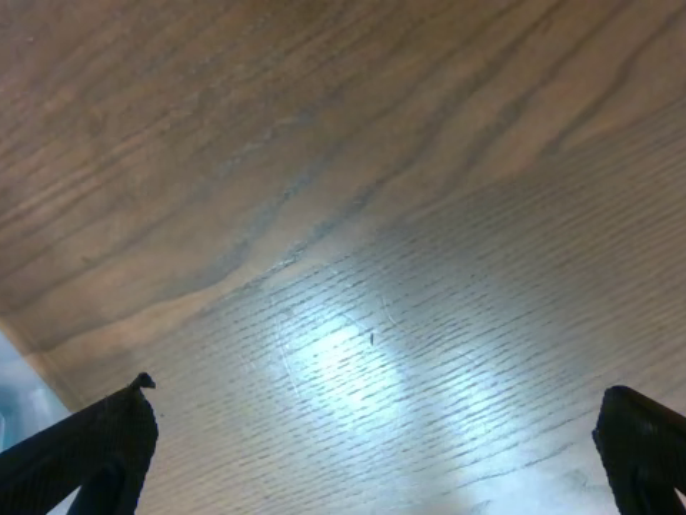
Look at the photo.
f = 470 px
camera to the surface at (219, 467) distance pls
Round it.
about 28 cm
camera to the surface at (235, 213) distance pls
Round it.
about 22 cm
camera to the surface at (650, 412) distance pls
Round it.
about 8 cm
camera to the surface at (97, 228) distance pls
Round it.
about 23 cm
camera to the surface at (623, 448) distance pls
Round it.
about 8 cm
